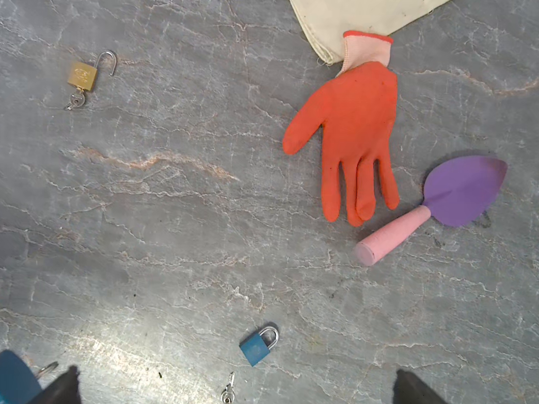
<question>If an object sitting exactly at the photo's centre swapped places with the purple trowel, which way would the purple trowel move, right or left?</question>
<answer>left</answer>
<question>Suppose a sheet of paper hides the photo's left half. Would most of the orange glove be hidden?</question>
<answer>no</answer>
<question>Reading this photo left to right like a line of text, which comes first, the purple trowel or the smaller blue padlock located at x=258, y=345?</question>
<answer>the smaller blue padlock</answer>
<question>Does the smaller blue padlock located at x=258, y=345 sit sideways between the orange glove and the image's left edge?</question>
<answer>yes</answer>
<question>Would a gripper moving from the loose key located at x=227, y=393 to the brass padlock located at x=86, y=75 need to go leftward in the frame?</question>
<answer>yes</answer>
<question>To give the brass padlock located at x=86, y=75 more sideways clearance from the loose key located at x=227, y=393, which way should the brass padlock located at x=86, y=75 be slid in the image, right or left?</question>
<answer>left</answer>
